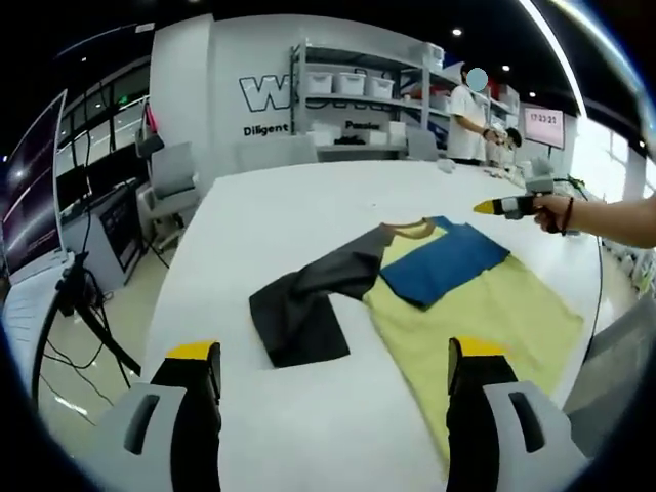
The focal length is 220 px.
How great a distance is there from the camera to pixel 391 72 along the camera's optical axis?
227.2cm

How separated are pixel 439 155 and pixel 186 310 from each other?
2.924m

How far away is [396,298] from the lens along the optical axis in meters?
0.269

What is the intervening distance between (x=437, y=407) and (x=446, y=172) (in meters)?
1.103

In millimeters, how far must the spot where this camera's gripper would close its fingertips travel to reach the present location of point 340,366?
103

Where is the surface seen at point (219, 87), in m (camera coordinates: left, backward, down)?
(1.268, -1.705, -1.772)

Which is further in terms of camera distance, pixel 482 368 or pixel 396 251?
pixel 396 251

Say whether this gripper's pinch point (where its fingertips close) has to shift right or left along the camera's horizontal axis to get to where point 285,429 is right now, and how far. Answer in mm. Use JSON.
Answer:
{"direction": "left", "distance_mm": 39}

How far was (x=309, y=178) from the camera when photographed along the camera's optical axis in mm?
774

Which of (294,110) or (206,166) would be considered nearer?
(206,166)

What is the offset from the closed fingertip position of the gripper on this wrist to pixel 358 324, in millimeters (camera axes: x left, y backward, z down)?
(-32, -118, 42)

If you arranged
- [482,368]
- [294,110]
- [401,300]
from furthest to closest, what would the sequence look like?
1. [294,110]
2. [401,300]
3. [482,368]

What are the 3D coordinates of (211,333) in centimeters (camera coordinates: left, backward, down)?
(14.8, -22.0, 10.7)

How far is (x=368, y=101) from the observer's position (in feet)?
7.191

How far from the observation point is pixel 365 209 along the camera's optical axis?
522 mm

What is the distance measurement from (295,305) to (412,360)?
0.151 meters

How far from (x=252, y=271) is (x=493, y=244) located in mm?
471

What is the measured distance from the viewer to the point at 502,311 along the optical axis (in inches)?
9.25

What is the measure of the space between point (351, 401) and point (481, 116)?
1.966m

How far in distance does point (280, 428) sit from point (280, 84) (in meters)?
2.801

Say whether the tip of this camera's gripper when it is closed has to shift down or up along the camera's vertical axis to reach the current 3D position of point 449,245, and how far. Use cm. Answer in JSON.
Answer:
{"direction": "up", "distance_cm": 5.1}

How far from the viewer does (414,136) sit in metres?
2.151

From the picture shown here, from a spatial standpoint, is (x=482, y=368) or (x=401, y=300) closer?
(x=482, y=368)

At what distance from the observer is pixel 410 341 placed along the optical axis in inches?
8.50

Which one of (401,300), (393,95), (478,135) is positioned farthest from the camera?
(393,95)

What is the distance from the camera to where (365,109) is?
248.8 cm

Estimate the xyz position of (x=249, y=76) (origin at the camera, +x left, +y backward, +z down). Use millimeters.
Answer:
(950, -1779, -1929)
